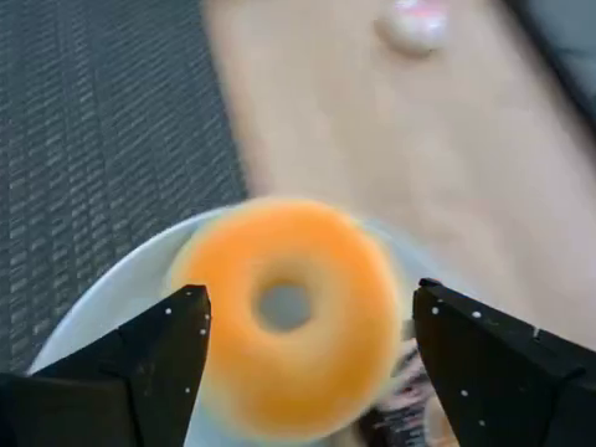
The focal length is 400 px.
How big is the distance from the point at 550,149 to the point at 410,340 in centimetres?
26.0

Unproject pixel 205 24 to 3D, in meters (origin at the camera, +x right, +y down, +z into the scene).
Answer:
(-0.054, -0.116, 0.233)

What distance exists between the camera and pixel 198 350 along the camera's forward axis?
0.089 metres

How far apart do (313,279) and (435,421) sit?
0.213 feet

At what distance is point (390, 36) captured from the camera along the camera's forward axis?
0.992 ft

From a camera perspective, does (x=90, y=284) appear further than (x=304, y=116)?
No

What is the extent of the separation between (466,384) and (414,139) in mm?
206

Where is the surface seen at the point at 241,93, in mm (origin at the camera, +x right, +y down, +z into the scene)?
(-31, -71, 219)

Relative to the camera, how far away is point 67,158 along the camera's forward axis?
6.32 inches

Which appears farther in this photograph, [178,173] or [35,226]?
[178,173]

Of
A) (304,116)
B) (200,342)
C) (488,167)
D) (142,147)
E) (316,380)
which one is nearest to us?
(200,342)

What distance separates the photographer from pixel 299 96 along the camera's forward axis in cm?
23.8

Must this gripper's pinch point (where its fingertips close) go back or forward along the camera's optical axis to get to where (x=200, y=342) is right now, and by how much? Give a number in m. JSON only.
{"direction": "back", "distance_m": 0.019}

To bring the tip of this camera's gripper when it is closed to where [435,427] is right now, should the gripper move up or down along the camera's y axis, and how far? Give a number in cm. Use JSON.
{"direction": "down", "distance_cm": 5.1}

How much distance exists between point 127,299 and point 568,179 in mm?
329

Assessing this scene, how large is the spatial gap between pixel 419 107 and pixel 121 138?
0.200m

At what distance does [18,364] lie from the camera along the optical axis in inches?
4.83

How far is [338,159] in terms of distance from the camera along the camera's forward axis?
227 millimetres

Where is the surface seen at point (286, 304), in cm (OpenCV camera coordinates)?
(-0.4, 2.7, 13.5)

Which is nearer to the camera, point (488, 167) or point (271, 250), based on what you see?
point (271, 250)

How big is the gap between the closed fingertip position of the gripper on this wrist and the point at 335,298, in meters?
0.026

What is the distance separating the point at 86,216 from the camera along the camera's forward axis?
0.502 ft

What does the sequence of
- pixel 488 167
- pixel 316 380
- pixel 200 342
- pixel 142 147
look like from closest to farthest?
pixel 200 342 < pixel 316 380 < pixel 142 147 < pixel 488 167

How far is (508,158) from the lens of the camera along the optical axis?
30.0cm

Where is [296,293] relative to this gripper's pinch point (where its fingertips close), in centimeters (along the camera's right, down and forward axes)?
(-0.5, 0.4, 2.8)

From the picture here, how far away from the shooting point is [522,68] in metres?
0.379
